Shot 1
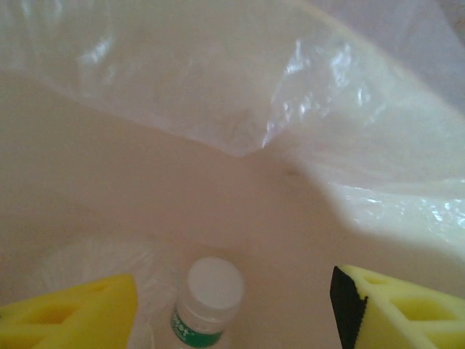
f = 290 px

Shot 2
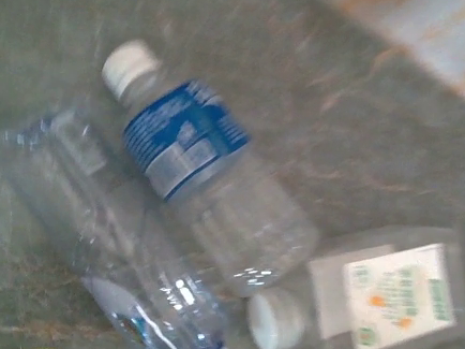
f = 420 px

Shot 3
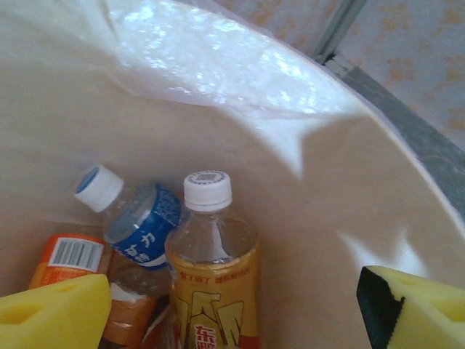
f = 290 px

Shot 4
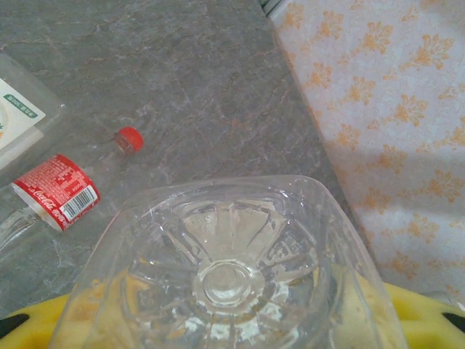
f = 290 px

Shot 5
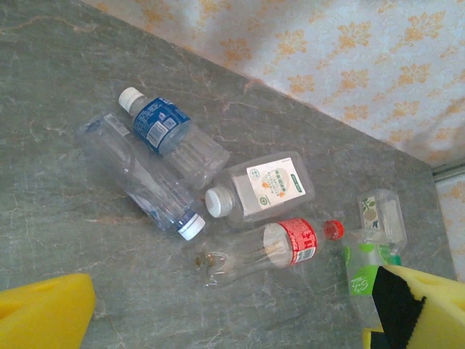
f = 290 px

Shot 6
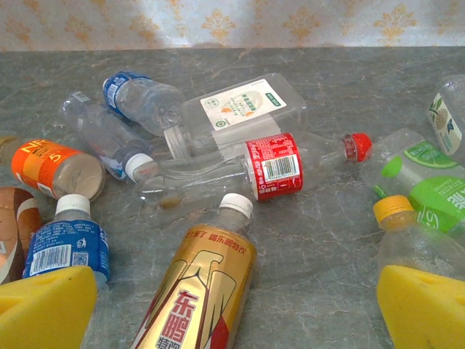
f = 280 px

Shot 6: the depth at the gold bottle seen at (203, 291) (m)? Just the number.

0.194

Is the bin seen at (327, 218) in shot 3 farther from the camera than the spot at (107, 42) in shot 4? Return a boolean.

False

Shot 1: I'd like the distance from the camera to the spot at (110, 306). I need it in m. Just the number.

0.079

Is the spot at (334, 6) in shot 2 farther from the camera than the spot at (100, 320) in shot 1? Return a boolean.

True

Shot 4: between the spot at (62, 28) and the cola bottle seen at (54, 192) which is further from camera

spot at (62, 28)

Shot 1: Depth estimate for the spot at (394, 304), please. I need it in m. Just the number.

0.067

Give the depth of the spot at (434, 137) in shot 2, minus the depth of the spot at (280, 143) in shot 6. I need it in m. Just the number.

0.111

